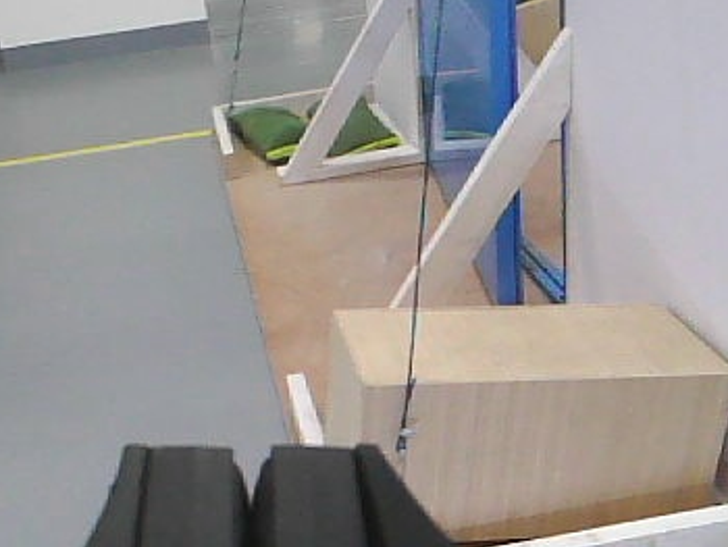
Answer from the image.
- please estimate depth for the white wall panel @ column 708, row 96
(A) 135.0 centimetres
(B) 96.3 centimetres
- (A)
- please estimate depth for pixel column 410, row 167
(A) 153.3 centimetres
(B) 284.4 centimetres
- (B)
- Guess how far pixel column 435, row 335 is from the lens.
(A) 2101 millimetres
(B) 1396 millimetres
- (B)
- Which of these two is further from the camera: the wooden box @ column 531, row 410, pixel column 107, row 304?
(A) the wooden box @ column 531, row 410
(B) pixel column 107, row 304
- (B)
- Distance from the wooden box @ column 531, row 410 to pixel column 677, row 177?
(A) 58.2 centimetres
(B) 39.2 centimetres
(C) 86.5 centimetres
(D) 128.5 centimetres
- (B)
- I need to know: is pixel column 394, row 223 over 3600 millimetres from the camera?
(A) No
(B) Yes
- (A)
